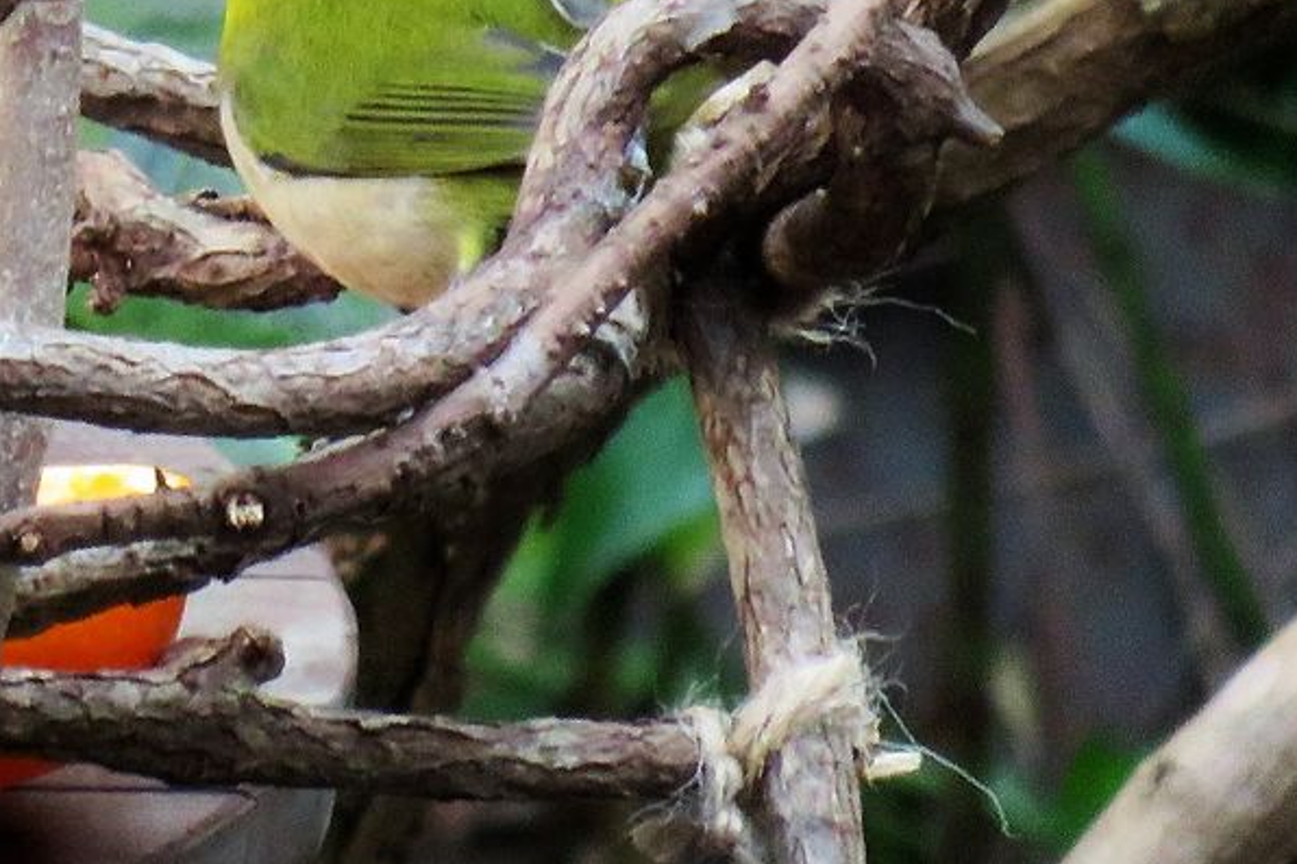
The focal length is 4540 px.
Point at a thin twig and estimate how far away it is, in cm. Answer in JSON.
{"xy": [775, 649], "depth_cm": 44.9}
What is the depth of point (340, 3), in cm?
68.0
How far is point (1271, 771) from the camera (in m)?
0.615
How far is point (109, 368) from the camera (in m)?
0.413
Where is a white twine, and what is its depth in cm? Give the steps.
Pixel: (758, 749)
Opposite edges: (643, 845), (871, 677)
Size in the image = √((871 - 643)² + (845 - 677)²) = 283 px
True size ≈ 2.7 cm
Distance = focal length × true size / size in the image = 4540 × 2.7 / 283 = 43.3 cm
